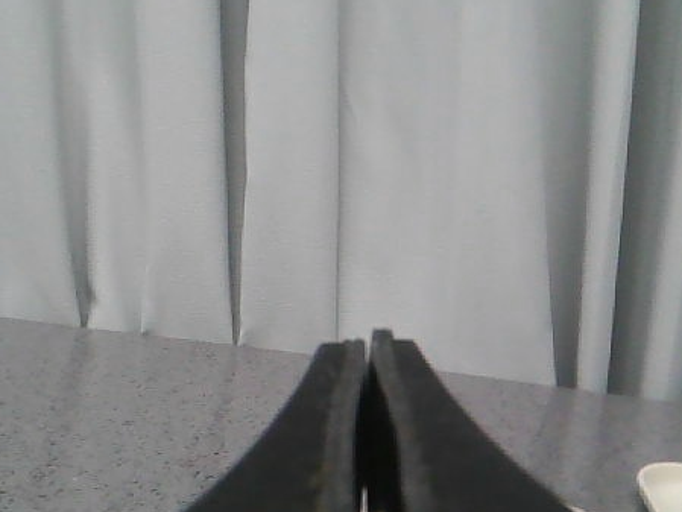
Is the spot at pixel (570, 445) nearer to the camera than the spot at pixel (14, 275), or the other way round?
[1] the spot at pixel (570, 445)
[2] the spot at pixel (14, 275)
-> 1
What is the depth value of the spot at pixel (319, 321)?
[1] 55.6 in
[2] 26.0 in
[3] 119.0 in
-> 2
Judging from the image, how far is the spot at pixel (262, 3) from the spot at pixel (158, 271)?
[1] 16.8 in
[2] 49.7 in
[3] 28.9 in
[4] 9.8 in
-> 4
